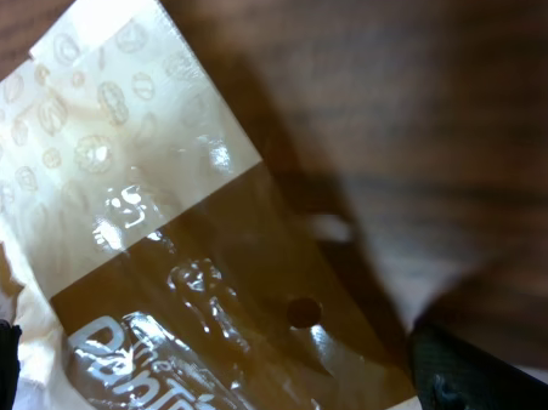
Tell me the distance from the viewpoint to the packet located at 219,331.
10.7cm.
